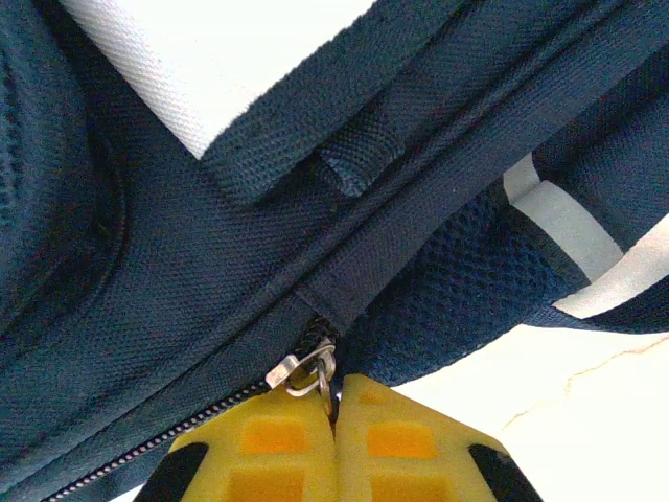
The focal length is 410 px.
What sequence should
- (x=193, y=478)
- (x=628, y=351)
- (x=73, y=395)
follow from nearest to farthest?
(x=193, y=478) < (x=73, y=395) < (x=628, y=351)

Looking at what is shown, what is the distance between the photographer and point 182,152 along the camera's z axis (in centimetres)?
7.2

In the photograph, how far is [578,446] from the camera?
160 millimetres

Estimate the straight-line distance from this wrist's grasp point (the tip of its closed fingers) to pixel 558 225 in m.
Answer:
0.070

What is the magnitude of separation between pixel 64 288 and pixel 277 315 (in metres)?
0.038

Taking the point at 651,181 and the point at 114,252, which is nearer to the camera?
the point at 114,252

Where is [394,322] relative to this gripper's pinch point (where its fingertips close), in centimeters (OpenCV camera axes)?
(1.4, -1.6, 0.9)

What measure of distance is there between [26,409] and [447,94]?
96mm

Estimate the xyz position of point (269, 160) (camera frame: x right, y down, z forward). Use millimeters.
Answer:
(-10, -14, 65)

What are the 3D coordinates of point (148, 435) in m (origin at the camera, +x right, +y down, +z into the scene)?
(-0.037, 0.037, 0.083)

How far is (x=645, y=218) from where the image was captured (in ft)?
0.340

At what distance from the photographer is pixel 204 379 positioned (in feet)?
0.261

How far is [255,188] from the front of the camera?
0.222 ft

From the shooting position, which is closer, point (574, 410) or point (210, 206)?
point (210, 206)

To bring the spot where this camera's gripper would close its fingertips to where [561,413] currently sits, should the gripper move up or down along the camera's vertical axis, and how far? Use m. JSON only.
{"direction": "down", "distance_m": 0.029}

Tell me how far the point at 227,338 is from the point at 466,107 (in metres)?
0.062

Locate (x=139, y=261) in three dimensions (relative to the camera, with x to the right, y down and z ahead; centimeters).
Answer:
(-3.5, 0.2, 7.4)

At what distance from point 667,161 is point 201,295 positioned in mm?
114

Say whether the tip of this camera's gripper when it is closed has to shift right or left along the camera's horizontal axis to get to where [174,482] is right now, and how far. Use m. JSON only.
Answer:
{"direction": "left", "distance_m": 0.023}

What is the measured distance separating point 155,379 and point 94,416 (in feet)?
0.047

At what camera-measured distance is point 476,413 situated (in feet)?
0.528

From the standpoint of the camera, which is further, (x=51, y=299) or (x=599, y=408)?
(x=599, y=408)

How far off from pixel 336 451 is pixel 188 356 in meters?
0.032

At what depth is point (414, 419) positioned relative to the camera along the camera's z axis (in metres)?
0.072

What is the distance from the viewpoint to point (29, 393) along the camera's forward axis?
0.074m

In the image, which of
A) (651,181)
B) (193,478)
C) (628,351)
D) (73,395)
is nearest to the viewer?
(193,478)

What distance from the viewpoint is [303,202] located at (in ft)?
0.246
